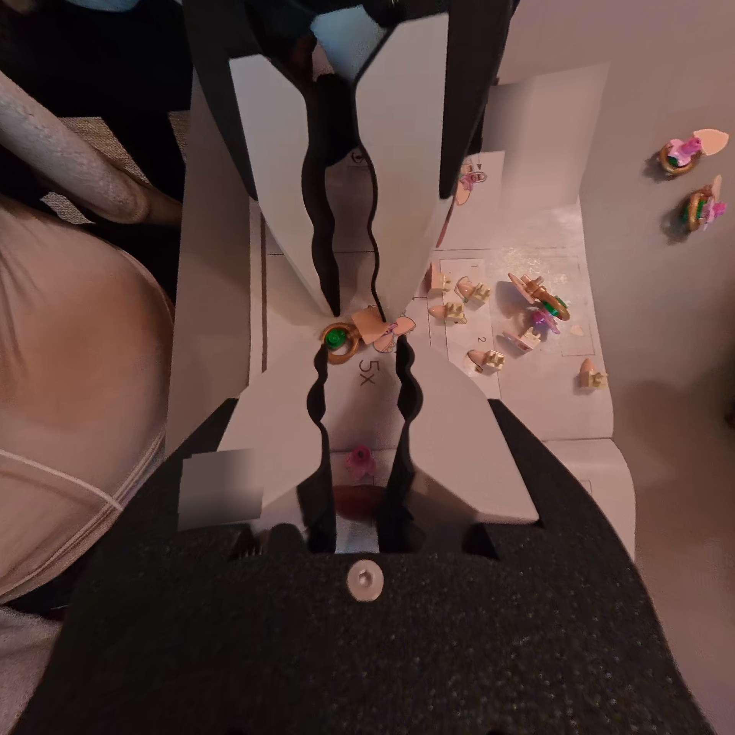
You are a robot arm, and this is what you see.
farther target (pixel (583, 222), pixel (448, 547)):
Pixel (583, 222)
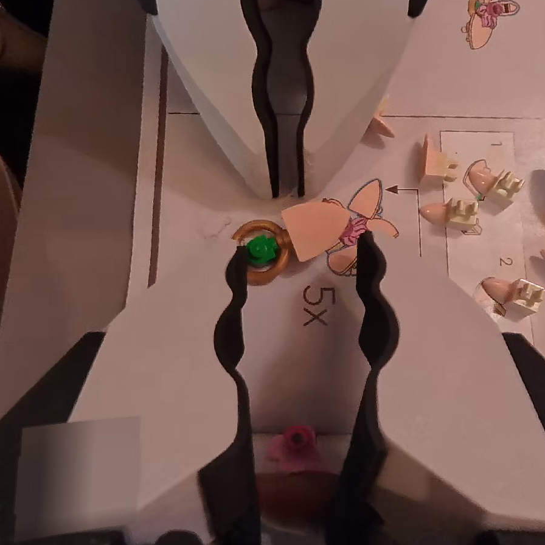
farther target (pixel (247, 38), pixel (30, 275)):
Pixel (30, 275)
